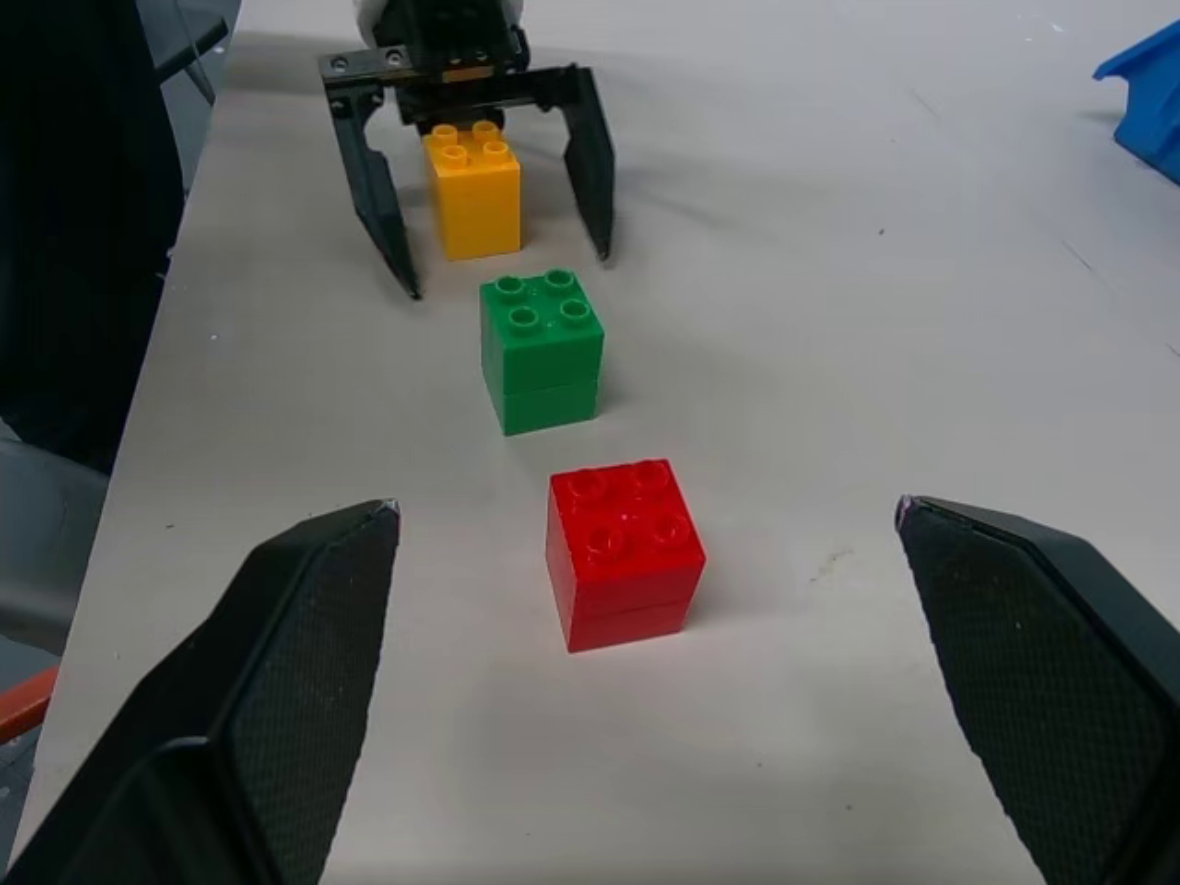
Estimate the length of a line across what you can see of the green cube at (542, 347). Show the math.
True size ~ 4.3 cm
Endpoints: (533, 278), (553, 424)
Size in the image = sqrt((553 - 533)**2 + (424 - 278)**2) = 147 px
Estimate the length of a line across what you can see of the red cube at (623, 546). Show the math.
True size ~ 4.2 cm
Endpoints: (608, 466), (641, 638)
Size in the image = sqrt((641 - 608)**2 + (638 - 466)**2) = 175 px
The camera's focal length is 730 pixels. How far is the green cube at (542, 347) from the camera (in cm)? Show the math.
Depth = focal length * true size / size in the image = 730 * 4.3 / 147 = 21.4 cm
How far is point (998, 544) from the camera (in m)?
0.08
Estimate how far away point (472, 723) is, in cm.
16.3
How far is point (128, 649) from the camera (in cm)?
17.0
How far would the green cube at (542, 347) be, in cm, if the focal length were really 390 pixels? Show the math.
Depth = focal length * true size / size in the image = 390 * 4.3 / 147 = 11.4 cm
